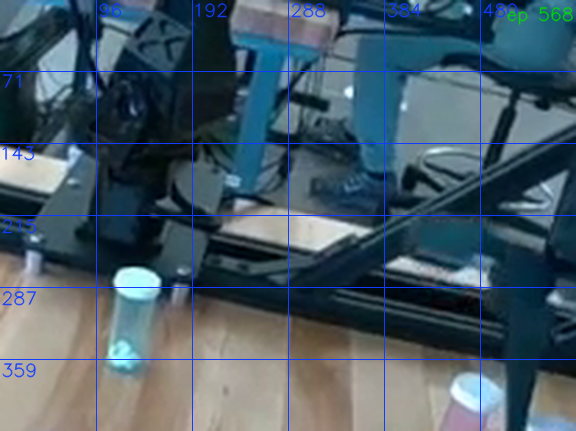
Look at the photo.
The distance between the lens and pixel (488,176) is 0.607 metres.
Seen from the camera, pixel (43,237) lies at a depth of 0.623 metres.
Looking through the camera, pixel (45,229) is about 0.635 metres away.
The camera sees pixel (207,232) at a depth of 0.667 metres.
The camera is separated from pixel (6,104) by 2.055 metres.
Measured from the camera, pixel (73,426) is 0.485 metres away.
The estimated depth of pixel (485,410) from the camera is 0.497 metres.
